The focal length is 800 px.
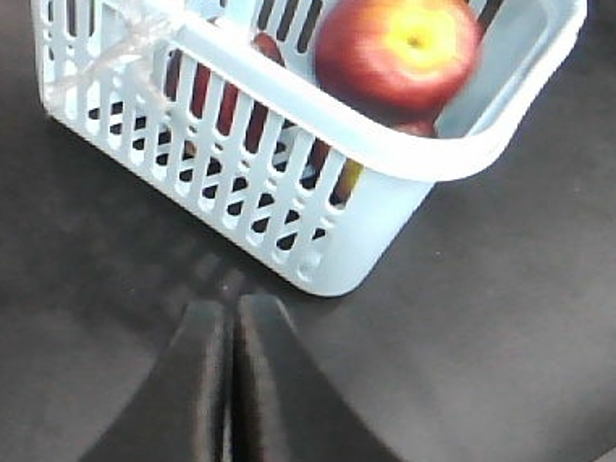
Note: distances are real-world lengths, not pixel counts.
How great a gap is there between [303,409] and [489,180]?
18.63 inches

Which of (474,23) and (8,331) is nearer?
(8,331)

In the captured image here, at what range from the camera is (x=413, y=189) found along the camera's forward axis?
0.362 meters

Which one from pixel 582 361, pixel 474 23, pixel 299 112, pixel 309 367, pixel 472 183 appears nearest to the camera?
pixel 309 367

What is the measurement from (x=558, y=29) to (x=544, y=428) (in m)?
0.204

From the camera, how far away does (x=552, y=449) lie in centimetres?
43.4

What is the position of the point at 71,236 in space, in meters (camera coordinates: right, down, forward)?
(-0.131, 0.004, 0.430)

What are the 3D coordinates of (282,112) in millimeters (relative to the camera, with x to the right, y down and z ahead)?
(-11, -49, 329)

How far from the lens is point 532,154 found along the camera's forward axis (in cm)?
56.8

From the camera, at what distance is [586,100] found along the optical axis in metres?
0.618

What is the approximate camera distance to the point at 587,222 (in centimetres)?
54.0

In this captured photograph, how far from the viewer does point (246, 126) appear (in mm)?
380

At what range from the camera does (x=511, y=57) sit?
0.454m

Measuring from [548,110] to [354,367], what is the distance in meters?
0.278

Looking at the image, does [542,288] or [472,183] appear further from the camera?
[472,183]

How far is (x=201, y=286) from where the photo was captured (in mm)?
434

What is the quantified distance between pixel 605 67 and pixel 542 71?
307 mm

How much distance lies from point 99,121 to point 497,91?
0.747 ft

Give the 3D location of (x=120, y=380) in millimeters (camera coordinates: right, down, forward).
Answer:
(-93, 73, 392)

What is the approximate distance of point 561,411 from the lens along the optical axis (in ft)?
1.473

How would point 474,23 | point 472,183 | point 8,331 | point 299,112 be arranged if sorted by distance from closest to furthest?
point 299,112 < point 8,331 < point 474,23 < point 472,183

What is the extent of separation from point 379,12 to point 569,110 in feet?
0.848

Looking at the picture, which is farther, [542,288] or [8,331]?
[542,288]
